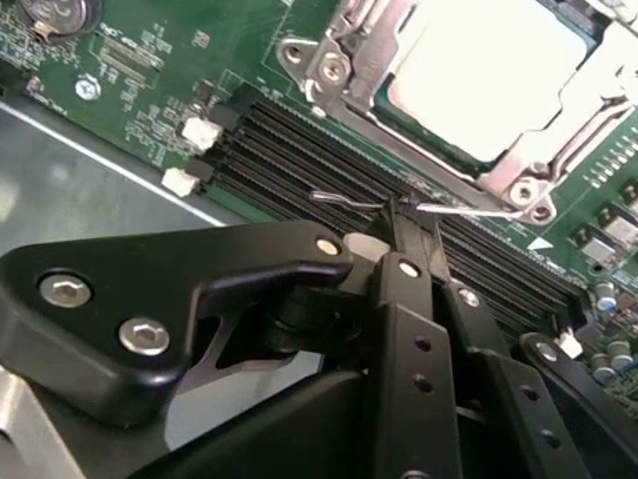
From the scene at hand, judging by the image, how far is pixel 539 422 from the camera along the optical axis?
8.3 cm

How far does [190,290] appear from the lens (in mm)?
85

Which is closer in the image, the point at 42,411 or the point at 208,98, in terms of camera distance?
the point at 42,411

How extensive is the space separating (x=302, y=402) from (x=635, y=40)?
127 millimetres

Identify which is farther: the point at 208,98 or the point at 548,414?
the point at 208,98

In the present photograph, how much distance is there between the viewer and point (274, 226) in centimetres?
11.3

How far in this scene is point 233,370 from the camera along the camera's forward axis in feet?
0.342

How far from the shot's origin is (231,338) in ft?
0.347

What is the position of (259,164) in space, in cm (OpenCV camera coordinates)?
(-1.9, -2.5, 18.4)

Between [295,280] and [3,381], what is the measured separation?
4.9 centimetres

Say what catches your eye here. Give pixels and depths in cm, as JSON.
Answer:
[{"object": "cpu cover", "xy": [551, 128], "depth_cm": 15.4}]

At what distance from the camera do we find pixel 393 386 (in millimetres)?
78

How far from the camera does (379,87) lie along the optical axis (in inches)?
6.21

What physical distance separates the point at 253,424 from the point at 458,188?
4.96 inches

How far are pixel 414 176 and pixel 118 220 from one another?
0.313 feet

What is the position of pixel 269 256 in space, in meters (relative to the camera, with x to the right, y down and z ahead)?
(-0.009, 0.003, 0.102)

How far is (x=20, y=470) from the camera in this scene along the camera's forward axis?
7.8 cm
